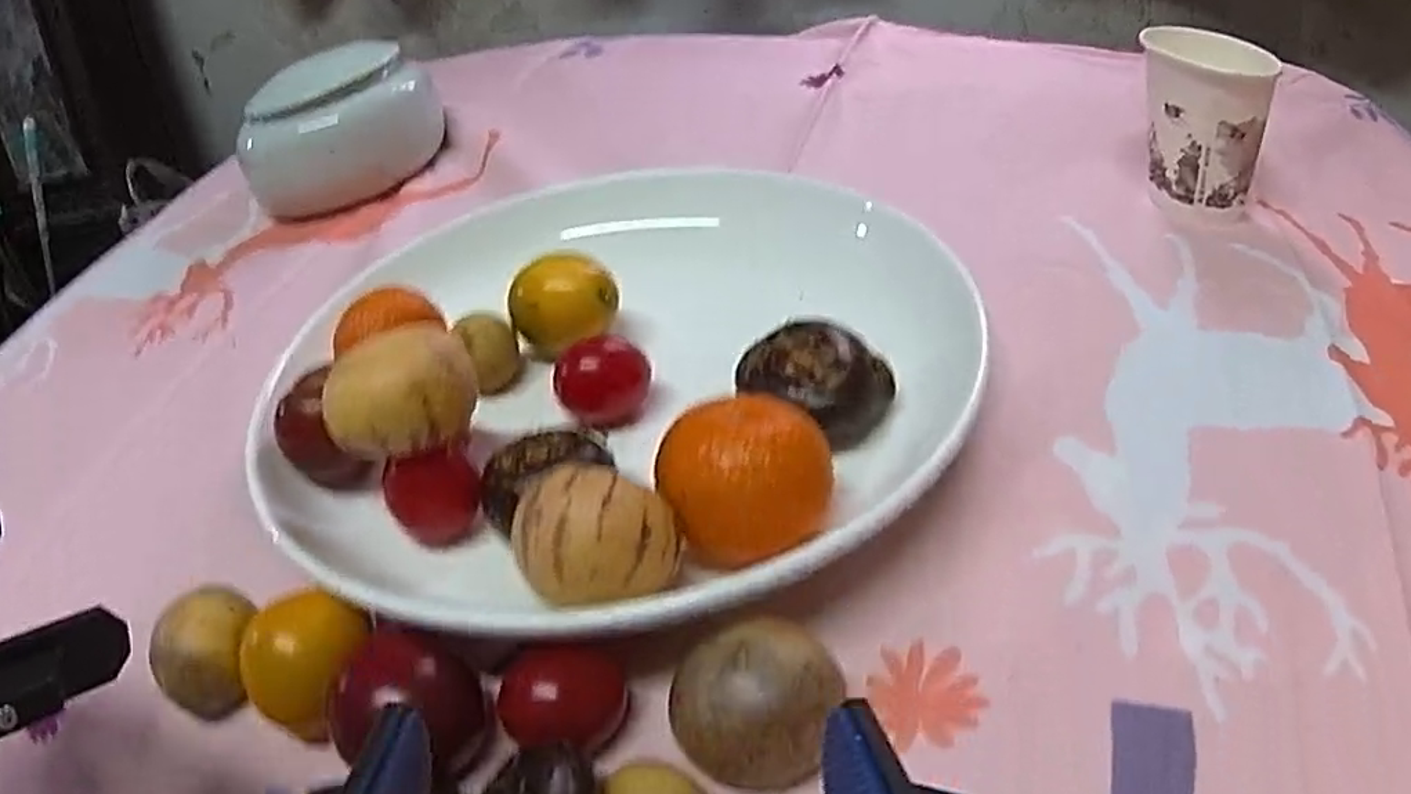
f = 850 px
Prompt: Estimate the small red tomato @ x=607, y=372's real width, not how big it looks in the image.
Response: 3.2 cm

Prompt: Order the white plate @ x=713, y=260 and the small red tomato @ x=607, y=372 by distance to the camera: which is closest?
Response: The small red tomato

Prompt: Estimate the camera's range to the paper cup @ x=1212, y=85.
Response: 26.9 cm

